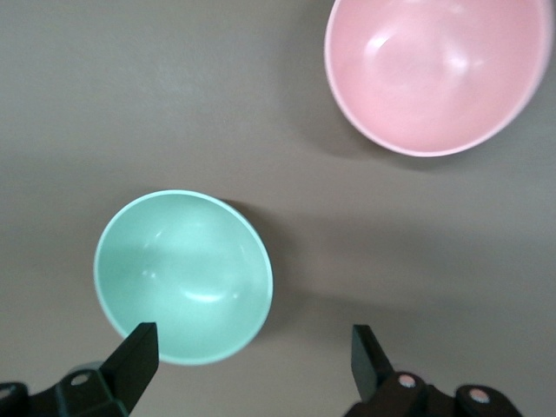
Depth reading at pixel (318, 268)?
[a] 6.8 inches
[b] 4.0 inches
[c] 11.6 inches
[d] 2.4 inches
[c]
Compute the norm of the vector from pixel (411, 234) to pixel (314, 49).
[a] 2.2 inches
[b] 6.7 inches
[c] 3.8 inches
[b]
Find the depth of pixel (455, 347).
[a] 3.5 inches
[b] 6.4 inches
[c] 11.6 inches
[c]
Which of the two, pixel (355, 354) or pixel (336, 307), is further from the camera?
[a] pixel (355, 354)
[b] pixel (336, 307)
[b]
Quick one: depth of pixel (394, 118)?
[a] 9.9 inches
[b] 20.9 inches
[a]
